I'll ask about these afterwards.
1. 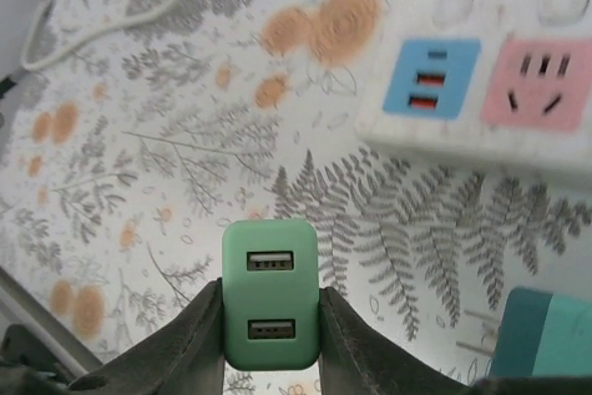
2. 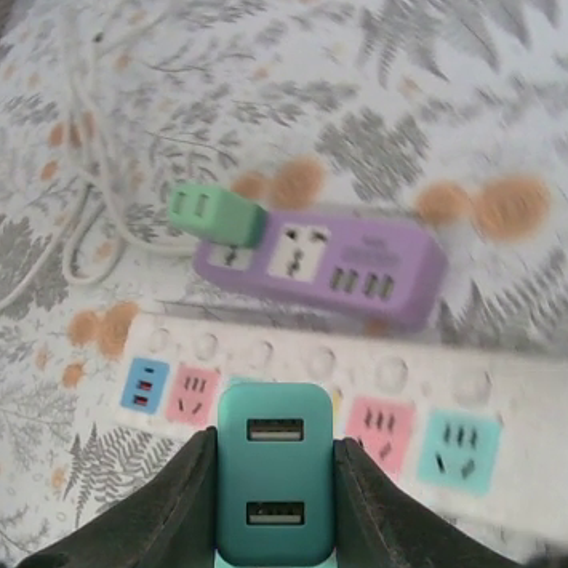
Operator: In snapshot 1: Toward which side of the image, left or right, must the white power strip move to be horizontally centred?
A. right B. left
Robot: B.
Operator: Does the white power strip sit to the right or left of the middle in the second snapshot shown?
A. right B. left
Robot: A.
